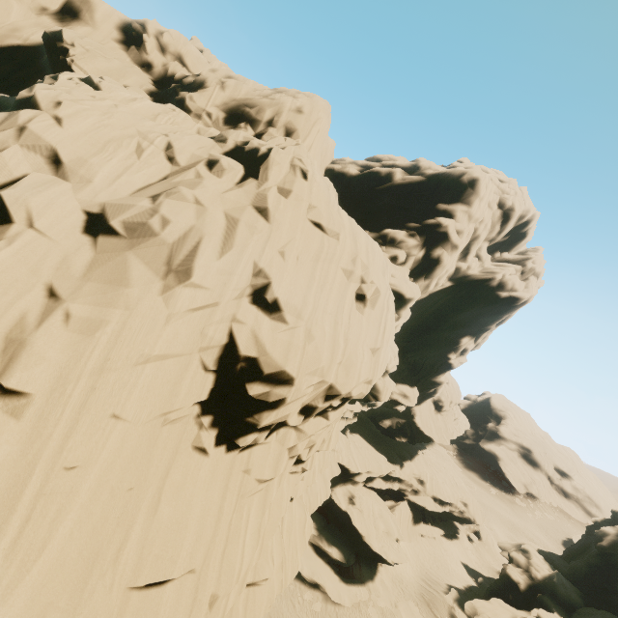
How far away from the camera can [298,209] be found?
13.7m

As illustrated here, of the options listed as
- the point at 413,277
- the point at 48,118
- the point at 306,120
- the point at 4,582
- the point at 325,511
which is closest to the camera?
the point at 4,582

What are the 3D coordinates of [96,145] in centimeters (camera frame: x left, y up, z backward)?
(840, 646, -1220)

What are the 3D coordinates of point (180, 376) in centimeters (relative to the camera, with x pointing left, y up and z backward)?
(442, -230, -1060)

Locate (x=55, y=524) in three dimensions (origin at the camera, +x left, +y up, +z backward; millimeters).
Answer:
(6056, -5156, -7383)

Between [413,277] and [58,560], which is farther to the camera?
[413,277]

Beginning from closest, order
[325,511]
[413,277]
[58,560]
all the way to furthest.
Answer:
[58,560] → [413,277] → [325,511]

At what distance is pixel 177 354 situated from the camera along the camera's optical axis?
1026cm

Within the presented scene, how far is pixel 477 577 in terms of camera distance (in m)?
43.7

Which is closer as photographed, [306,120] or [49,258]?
[49,258]

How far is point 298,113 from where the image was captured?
21.6 meters

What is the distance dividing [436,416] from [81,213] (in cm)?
5473

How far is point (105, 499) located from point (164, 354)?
414 cm

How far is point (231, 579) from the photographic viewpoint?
11.0 meters

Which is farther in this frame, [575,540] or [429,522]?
[575,540]

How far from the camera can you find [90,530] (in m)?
8.05

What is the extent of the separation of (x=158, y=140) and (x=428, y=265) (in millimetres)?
24363

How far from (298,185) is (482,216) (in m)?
25.4

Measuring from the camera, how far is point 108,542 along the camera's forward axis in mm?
8547

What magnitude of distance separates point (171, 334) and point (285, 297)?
14.9 feet

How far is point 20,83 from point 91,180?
1702cm

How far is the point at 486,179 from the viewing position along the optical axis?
3034 cm

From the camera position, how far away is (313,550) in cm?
3362
